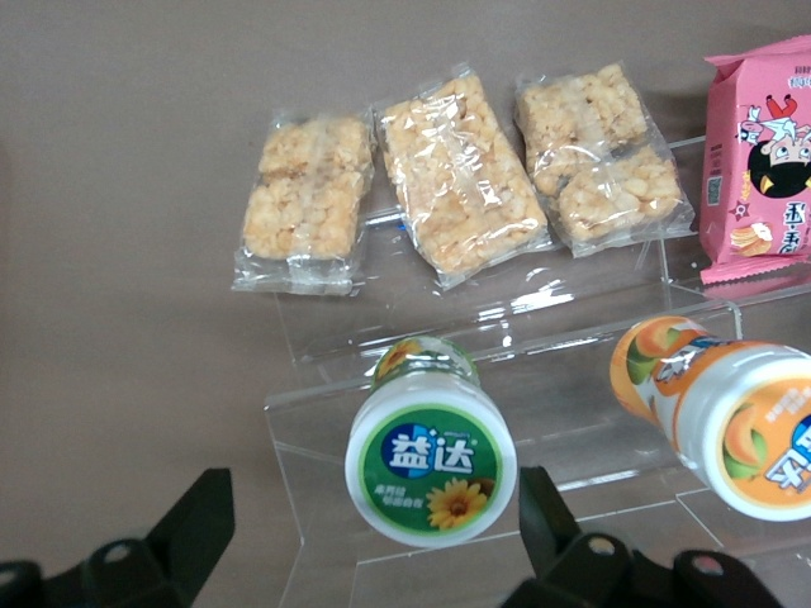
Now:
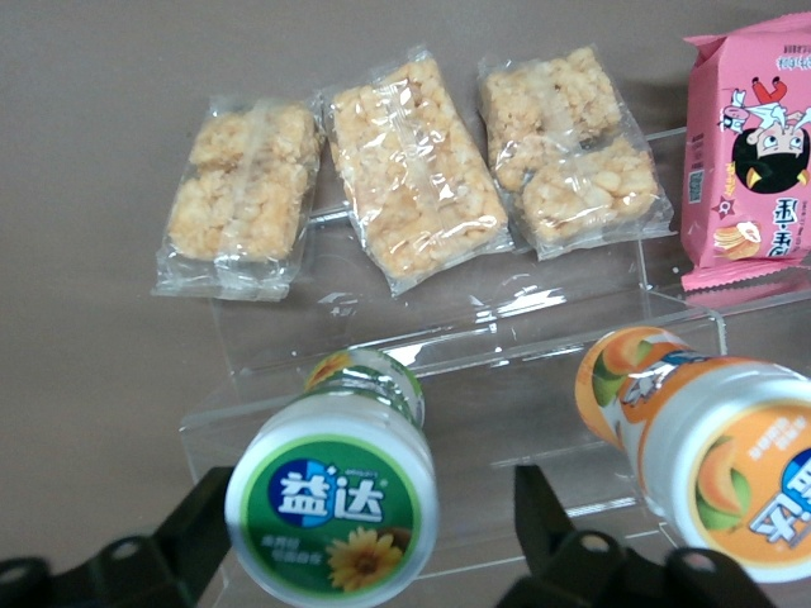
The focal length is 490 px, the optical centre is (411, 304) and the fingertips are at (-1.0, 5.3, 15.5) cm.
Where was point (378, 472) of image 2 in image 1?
[470, 433]
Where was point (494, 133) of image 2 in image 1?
[532, 143]
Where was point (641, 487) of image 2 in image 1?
[675, 448]
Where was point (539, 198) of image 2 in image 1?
[574, 202]
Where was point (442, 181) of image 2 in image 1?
[488, 188]
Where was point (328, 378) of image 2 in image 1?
[405, 361]
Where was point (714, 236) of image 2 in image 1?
[730, 235]
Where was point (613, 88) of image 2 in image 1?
[640, 102]
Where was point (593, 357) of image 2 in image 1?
[626, 343]
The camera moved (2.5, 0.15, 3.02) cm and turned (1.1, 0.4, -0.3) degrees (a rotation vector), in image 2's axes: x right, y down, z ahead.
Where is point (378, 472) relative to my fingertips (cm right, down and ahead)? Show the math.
Same point in image 1: (470, 433)
Lens distortion: small
Without the rotation = (470, 433) rotated by (-1.1, -0.4, 0.3) degrees = (466, 443)
Disparity in x = 466 - 378 = 88 px
Pixels from centre = 466 - 411 = 55 px
Depth = (focal length * move right - pixels from centre * move ahead) / disparity = (490 * 2.5 - 55 * 3.02) / 88 = (1225 - 166.1) / 88 = 1058.9 / 88 = 12.0 cm
Right of the camera = (x - centre x) * depth / focal length = (378 - 411) * 12.0 / 490 = -0.8 cm
Down from the camera = (y - centre y) * depth / focal length = (472 - 304) * 12.0 / 490 = 4.1 cm
Offset = (right, down, depth) - fingertips = (-0.8, 4.1, 12.0) - (-1.0, 5.3, 15.5) = (0.2, -1.2, -3.5) cm
Between the fingers? maybe
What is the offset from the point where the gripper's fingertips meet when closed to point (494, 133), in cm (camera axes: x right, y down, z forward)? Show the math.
Same point in image 1: (532, 143)
Lens distortion: small
Without the rotation = (532, 143) rotated by (-1.1, -0.4, 0.3) degrees = (528, 154)
Disparity in x = 528 - 494 = 34 px
Pixels from centre = 528 - 411 = 117 px
Depth = (focal length * move right - pixels from centre * move ahead) / disparity = (490 * 2.5 - 117 * 3.02) / 34 = (1225 - 353.34) / 34 = 871.66 / 34 = 25.6 cm
Right of the camera = (x - centre x) * depth / focal length = (494 - 411) * 25.6 / 490 = 4.3 cm
Down from the camera = (y - centre y) * depth / focal length = (133 - 304) * 25.6 / 490 = -8.9 cm
Offset = (right, down, depth) - fingertips = (4.3, -8.9, 25.6) - (-1.0, 5.3, 15.5) = (5.3, -14.2, 10.1) cm
Between the fingers? no
